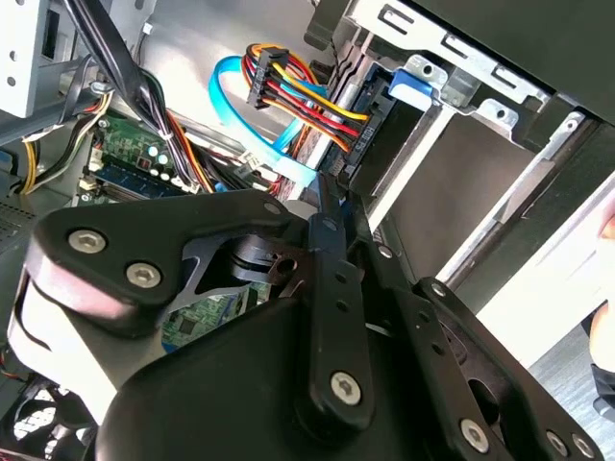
[request] How far away does the point at column 601, row 135 sit from the point where this was shot?
[reply] 14.2 cm
[request] quick check: the point at column 292, row 245 or the point at column 139, row 349 closer to cam?
[reply] the point at column 139, row 349
[request] Let me know the depth of the point at column 86, row 115.
[reply] 29.7 cm
[request] between the point at column 391, row 367 and the point at column 21, row 181 which is further from camera
[reply] the point at column 21, row 181
[request] Estimate how far from the lens the point at column 520, row 70 is.
[reply] 13.5 cm
